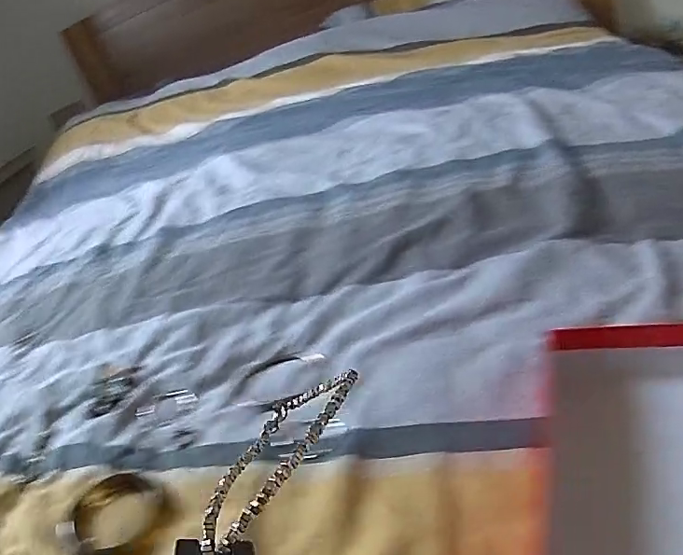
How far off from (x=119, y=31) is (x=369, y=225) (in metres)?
1.727

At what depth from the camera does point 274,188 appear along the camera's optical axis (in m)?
0.832

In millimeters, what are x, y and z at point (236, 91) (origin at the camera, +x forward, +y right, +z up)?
(1535, -265, 525)

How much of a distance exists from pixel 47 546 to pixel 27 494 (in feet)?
0.261

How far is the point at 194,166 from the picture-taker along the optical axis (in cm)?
110.4

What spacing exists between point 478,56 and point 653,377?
114.3 centimetres

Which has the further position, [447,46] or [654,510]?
[447,46]

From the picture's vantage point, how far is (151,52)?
1910mm

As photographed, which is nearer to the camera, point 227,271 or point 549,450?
point 549,450

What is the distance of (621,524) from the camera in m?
0.259

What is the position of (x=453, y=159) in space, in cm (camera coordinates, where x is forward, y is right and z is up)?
(72.3, 14.5, 15.3)

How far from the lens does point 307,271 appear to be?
573 millimetres

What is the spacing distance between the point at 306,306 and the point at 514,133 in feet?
1.395

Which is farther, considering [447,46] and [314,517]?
[447,46]

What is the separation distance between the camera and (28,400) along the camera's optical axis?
499 mm

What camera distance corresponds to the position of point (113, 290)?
67.6 cm

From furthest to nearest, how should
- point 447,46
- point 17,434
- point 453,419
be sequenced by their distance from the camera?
1. point 447,46
2. point 17,434
3. point 453,419

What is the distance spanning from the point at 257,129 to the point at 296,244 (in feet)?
2.178

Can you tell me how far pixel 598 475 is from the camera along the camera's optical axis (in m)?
0.288

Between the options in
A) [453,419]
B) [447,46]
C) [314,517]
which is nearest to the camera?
[314,517]

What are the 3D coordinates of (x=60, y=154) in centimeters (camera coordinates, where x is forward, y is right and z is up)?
(159.7, -82.9, 41.4)

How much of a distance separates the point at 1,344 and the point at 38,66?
1.812 meters

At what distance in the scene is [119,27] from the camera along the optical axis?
73.70 inches
